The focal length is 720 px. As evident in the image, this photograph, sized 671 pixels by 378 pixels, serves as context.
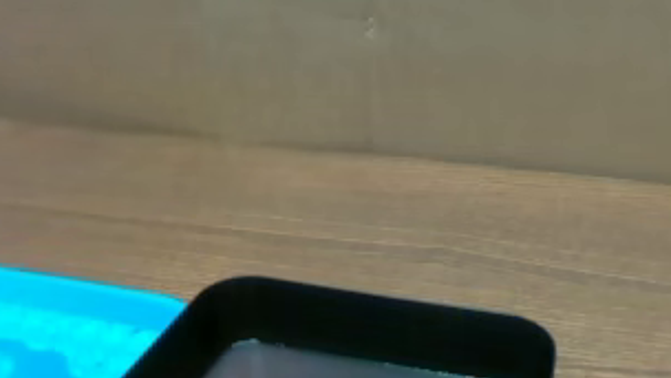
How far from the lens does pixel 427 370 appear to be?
1.236 ft

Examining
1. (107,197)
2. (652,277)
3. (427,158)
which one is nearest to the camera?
(652,277)

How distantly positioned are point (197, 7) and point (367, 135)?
0.609ft

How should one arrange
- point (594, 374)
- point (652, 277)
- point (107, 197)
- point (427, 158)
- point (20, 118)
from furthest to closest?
1. point (20, 118)
2. point (427, 158)
3. point (107, 197)
4. point (652, 277)
5. point (594, 374)

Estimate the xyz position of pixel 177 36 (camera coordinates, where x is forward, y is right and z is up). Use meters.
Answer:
(0.670, -0.139, 0.137)

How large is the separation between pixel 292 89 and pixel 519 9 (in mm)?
216

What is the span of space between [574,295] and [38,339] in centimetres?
31.6

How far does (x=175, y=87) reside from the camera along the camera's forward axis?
69.7cm

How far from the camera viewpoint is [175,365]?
362mm

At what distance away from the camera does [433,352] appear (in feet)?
1.219

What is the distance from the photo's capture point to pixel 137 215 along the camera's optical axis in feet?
1.859

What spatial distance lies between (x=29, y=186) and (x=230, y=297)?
301 mm

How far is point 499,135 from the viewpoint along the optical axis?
2.004ft

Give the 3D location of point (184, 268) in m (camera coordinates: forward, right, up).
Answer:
(0.493, -0.098, -0.052)

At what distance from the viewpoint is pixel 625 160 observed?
0.583 meters

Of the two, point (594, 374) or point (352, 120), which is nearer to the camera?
point (594, 374)

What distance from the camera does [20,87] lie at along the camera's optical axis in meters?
0.764

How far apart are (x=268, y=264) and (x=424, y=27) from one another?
0.239 m

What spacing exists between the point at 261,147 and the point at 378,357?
33.5cm

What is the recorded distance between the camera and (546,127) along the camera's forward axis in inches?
23.37

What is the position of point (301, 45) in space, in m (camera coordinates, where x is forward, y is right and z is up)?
(0.633, -0.027, 0.125)

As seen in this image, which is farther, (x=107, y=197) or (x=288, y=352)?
(x=107, y=197)

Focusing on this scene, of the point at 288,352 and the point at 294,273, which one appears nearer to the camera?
the point at 288,352
